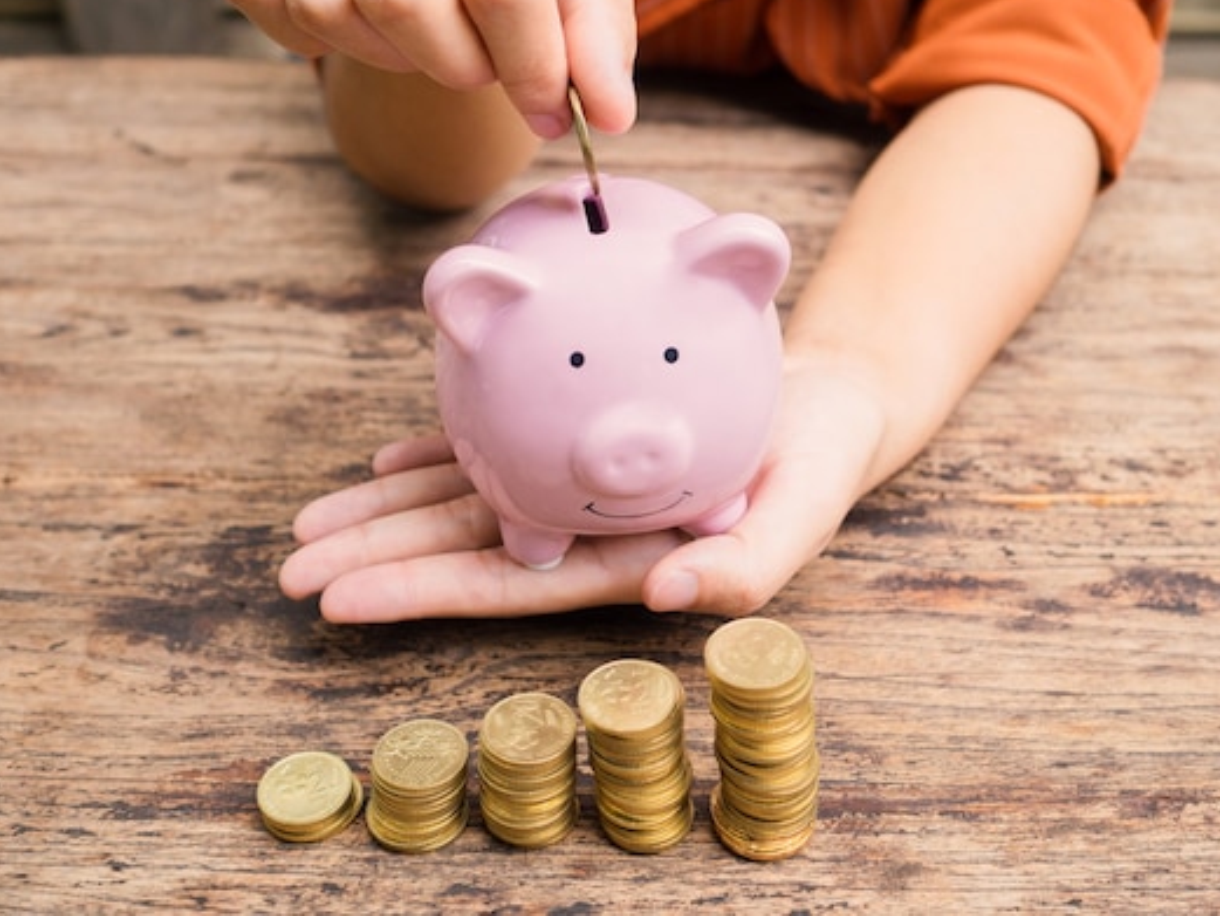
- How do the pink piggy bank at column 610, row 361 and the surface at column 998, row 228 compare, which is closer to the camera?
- The pink piggy bank at column 610, row 361 sits closer.
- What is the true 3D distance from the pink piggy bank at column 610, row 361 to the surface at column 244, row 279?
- That's roughly 26.8 cm.
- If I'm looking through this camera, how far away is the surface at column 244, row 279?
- Close to 83.9 cm.
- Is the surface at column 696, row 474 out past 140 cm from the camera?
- No.
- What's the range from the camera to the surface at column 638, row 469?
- It's about 61.5 cm away.
